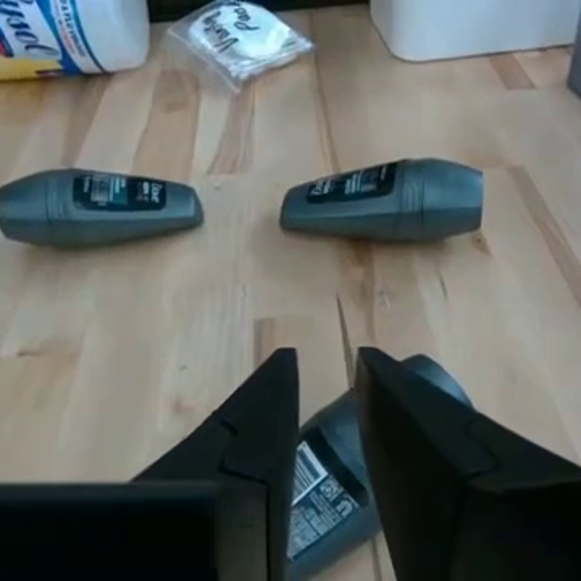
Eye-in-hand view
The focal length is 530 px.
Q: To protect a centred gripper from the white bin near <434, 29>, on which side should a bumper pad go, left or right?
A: Right
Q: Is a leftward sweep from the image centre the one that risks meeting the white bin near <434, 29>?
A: No
